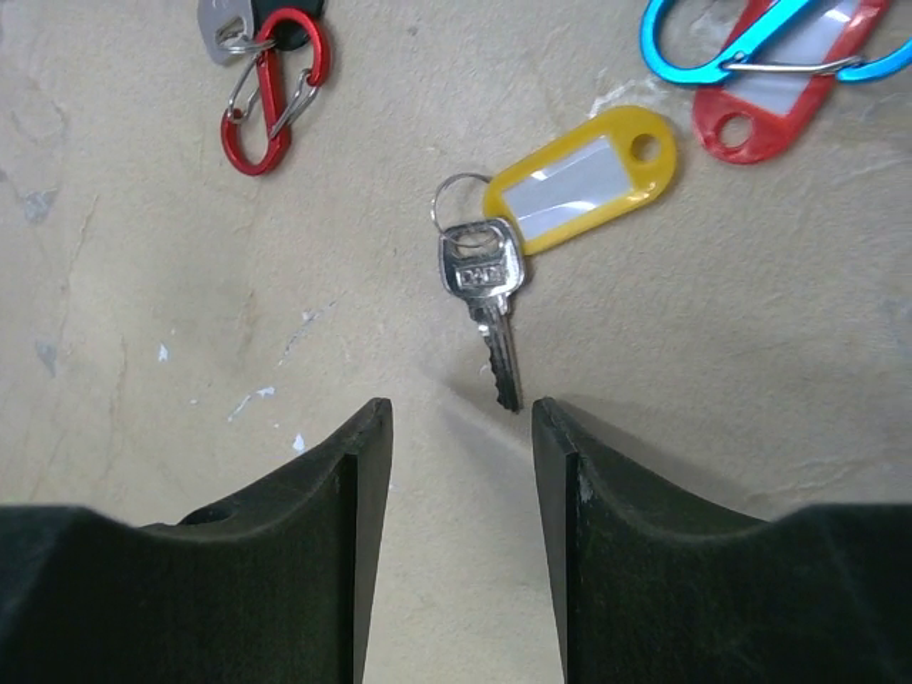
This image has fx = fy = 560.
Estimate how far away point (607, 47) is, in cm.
12.3
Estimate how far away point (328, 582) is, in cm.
7.9
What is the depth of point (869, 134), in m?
0.107
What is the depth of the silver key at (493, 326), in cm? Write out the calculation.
Real size ≈ 5.2 cm
Edges: (474, 222), (509, 410)
Apparent size = √((509 − 474)² + (410 − 222)²) = 191 px
Depth = focal length × real size ÷ apparent size = 560 × 5.2 ÷ 191 = 15.2 cm
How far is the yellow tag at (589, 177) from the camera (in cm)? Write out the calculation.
Real size ≈ 4.2 cm
Edges: (511, 223), (670, 132)
Apparent size = √((670 − 511)² + (223 − 132)²) = 183 px
Depth = focal length × real size ÷ apparent size = 560 × 4.2 ÷ 183 = 12.9 cm
